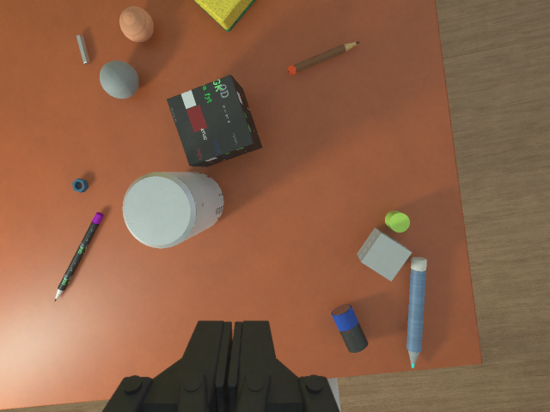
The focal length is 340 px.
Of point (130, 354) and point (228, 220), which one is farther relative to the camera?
point (130, 354)

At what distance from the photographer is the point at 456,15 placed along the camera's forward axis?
3.651ft

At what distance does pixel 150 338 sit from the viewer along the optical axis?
1.505ft

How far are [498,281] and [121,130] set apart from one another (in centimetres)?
127.2

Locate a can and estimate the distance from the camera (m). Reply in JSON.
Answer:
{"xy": [171, 207], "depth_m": 0.322}

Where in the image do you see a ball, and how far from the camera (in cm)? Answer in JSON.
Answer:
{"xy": [119, 79], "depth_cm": 38.8}

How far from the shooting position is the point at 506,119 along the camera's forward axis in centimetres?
112.6

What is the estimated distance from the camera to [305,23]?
0.398 meters

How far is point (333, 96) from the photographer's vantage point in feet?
1.319

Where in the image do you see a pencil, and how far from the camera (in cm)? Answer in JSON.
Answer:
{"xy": [320, 57], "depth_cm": 39.1}

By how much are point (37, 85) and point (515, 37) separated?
132.4 cm

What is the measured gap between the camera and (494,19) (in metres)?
1.101

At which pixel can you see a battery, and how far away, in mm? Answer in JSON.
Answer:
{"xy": [350, 328], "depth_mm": 400}

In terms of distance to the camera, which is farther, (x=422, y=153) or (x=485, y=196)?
(x=485, y=196)

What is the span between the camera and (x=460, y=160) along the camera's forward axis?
1.155 metres

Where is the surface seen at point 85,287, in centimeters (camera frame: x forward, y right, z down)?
(46.2, -25.7, 11.1)

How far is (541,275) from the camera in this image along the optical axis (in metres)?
1.161

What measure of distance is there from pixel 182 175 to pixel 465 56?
1154 mm

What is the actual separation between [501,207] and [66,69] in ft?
4.168

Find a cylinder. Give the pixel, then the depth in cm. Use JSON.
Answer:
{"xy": [397, 221], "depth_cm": 38.3}

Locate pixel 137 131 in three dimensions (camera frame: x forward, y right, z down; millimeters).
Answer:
(433, -175, -94)

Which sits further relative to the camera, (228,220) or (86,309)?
(86,309)

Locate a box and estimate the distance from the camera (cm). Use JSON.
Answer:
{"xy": [214, 123], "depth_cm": 35.8}
